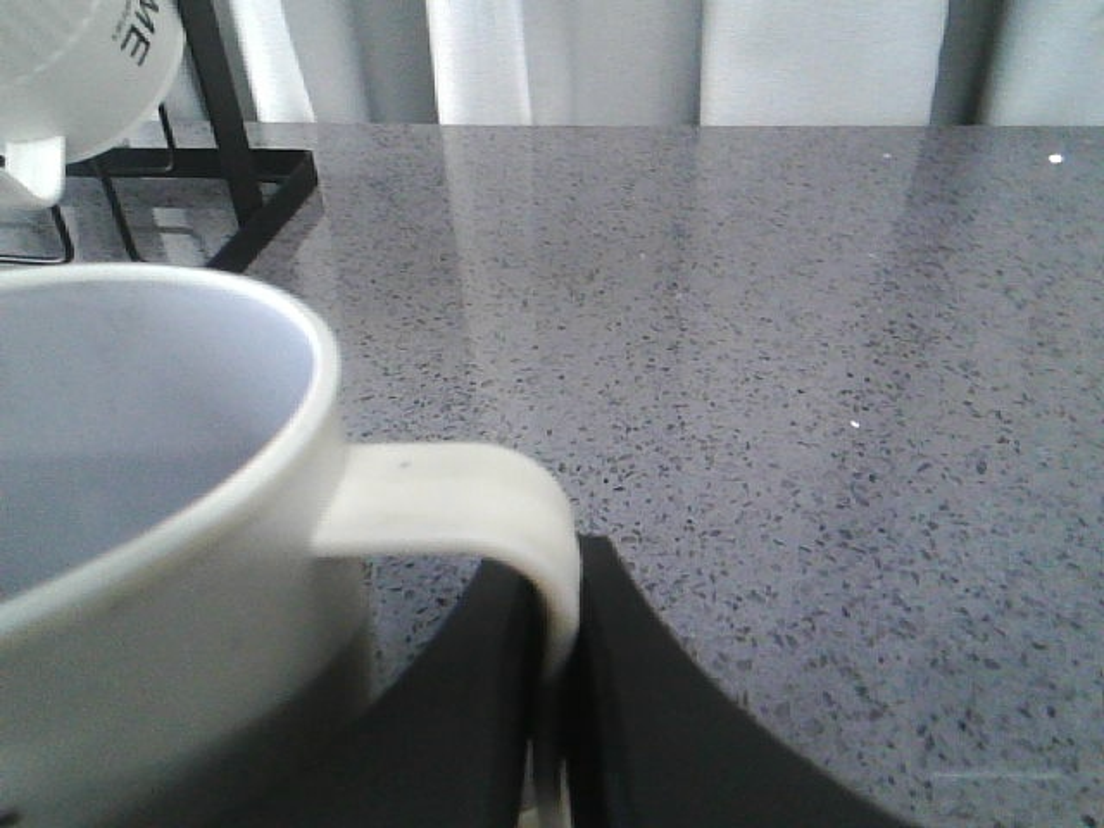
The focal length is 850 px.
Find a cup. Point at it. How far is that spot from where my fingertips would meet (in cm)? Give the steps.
Where the fingertips would meet: pixel (568, 627), depth ~ 11.7 cm
Cup: pixel (194, 513), depth ~ 7.0 cm
Forward = object depth - fingertip depth = 7.0 - 11.7 = -4.7 cm
Right of the fingertips ~ -3.2 cm
Down from the fingertips ~ -2.2 cm
Total distance = sqrt(forward**2 + right**2 + down**2) = sqrt((-4.7)**2 + (-3.2)**2 + (-2.2)**2) = 6.1 cm
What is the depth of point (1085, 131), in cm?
39.6
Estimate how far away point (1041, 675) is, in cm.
17.1
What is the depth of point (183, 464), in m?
0.119
